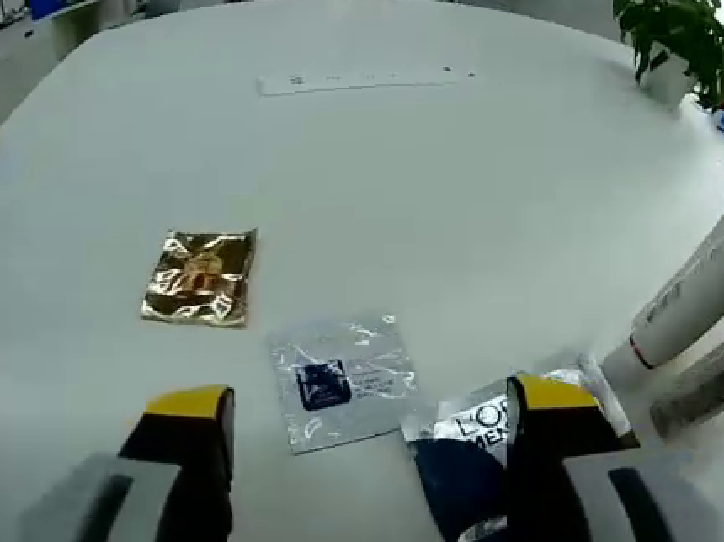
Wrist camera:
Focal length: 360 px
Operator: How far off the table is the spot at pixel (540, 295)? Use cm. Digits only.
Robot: 0.0
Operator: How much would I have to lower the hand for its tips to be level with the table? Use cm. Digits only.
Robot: 4.2
